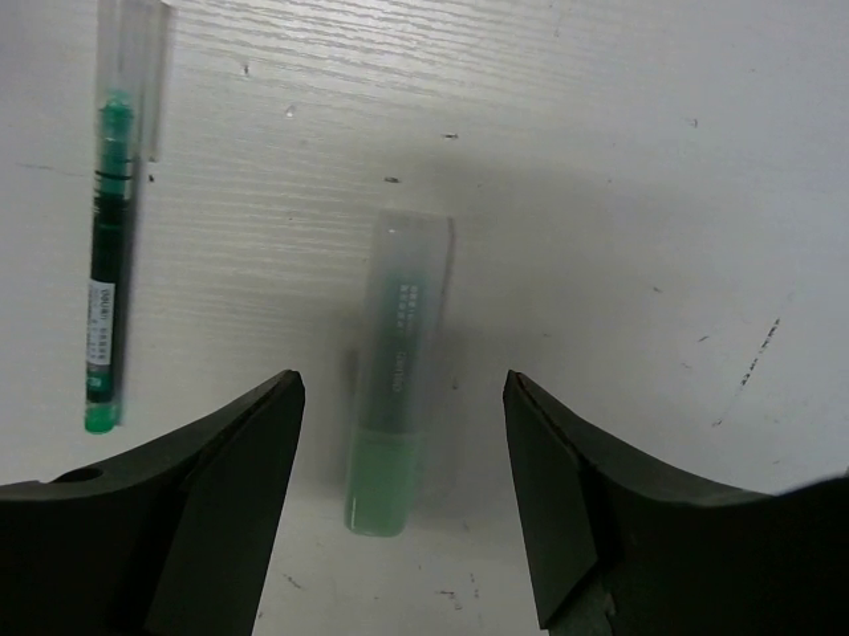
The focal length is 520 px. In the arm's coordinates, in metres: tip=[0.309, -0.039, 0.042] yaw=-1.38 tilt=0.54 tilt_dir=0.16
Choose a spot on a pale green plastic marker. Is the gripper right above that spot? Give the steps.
Pale green plastic marker: pixel (411, 251)
Going straight down, the gripper lands at: (404, 355)
Error right in the picture ≈ 0.002 m
Error up in the picture ≈ 0.032 m
Picture right, in the arm's axes = (cos(yaw), sin(yaw)) = (cos(-1.38), sin(-1.38)) = (0.190, -0.982)
Picture up, in the arm's axes = (-sin(yaw), cos(yaw)) = (0.982, 0.190)
Move = error right * picture right + error up * picture up = 0.002 * (0.190, -0.982) + 0.032 * (0.982, 0.190) = (0.032, 0.004) m
New position = tip + move = (0.309, -0.039) + (0.032, 0.004) = (0.341, -0.035) m
Length of the move = sqrt(0.032^2 + 0.004^2) = 0.032 m
Lined up (within 0.02 m)? 0.032 >= 0.02, so no
